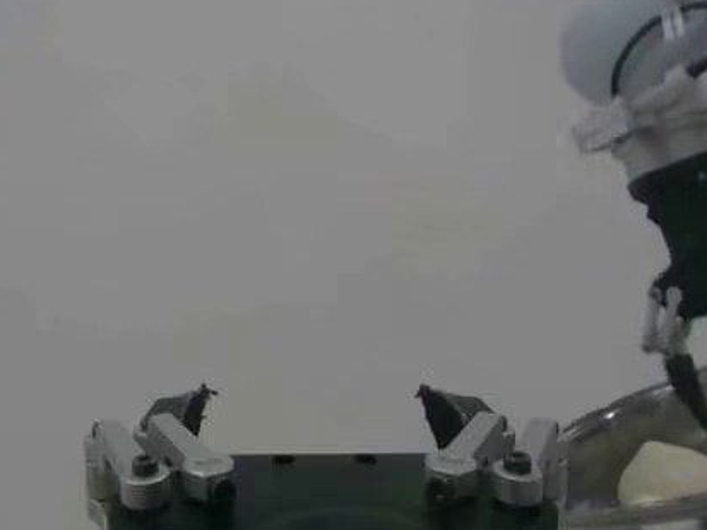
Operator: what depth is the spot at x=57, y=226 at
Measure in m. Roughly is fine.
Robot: about 0.62 metres
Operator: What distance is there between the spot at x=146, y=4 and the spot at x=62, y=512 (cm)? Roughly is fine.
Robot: about 62 centimetres
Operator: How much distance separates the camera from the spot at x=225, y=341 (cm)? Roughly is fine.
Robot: about 65 centimetres
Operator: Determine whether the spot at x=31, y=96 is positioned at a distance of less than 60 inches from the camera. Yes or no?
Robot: yes
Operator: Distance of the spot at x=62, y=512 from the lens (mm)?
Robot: about 582 millimetres
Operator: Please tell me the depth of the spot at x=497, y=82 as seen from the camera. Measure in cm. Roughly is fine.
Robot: about 78 centimetres
